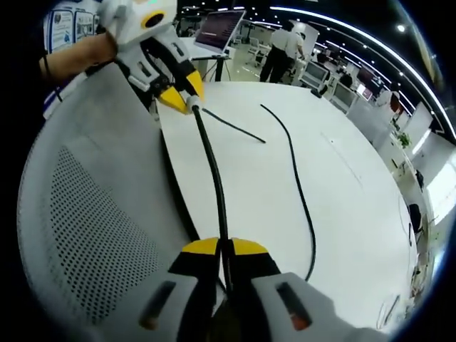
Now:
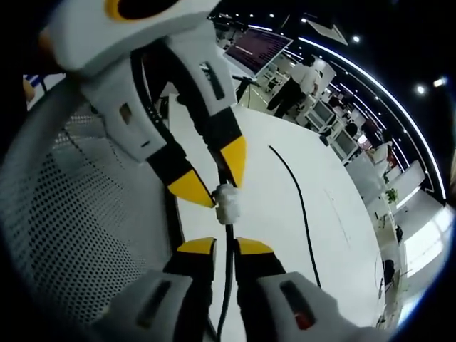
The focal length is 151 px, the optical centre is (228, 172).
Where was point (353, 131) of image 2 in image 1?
[348, 82]
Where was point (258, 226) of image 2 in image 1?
[249, 169]
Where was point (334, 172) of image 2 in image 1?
[332, 119]
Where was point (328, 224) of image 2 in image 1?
[330, 165]
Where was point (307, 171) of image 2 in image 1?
[298, 120]
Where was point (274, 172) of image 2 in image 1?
[261, 125]
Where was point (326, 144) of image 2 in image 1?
[319, 97]
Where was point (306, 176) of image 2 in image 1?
[297, 124]
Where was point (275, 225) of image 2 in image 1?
[267, 167]
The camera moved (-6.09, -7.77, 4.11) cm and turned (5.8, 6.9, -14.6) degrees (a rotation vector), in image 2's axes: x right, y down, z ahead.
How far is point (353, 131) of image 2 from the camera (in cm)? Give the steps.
Same point in image 1: (348, 82)
Lens distortion: too large to triangulate
Depth: about 164.4 cm
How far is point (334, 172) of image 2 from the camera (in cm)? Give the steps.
Same point in image 1: (332, 119)
Lens distortion: too large to triangulate
Depth: about 70.2 cm
